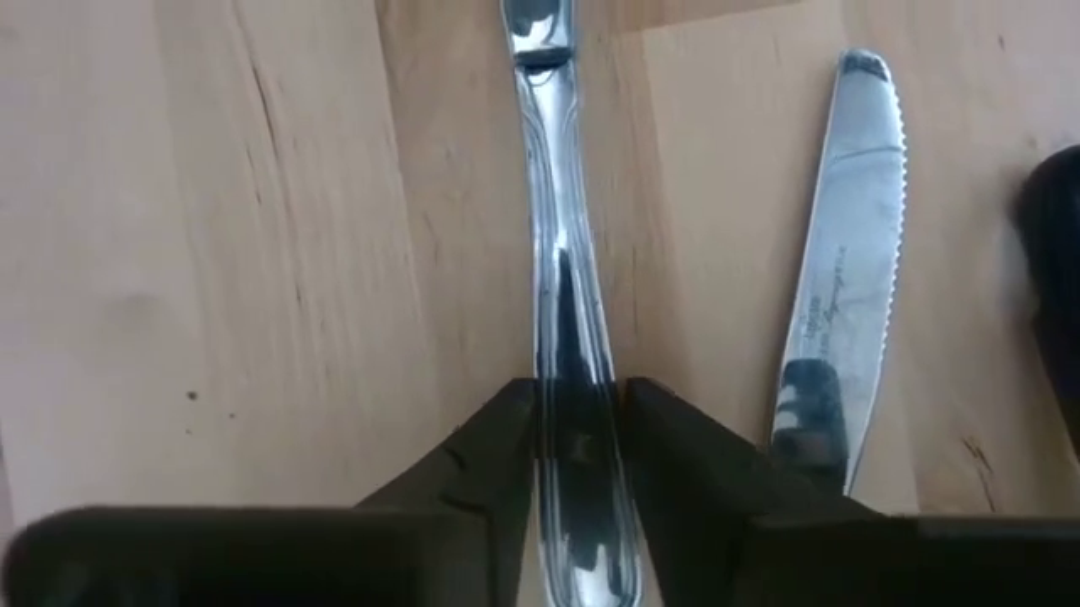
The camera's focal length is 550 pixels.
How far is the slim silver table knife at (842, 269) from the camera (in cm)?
9.0
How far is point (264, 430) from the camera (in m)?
0.093
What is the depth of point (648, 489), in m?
0.088
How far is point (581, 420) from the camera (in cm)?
9.1
